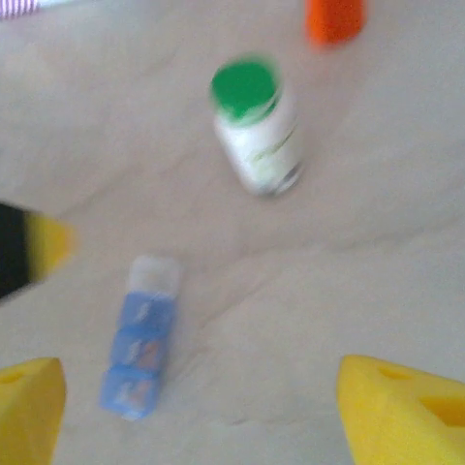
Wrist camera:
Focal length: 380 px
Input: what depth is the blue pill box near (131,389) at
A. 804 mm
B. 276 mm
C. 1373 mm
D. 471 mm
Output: B
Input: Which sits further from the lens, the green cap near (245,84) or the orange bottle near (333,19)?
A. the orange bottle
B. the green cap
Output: A
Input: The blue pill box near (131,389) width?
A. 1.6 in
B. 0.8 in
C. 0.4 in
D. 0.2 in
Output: A
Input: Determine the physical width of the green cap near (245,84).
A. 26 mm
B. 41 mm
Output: B
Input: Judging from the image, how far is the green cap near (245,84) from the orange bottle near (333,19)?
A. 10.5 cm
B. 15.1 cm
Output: B
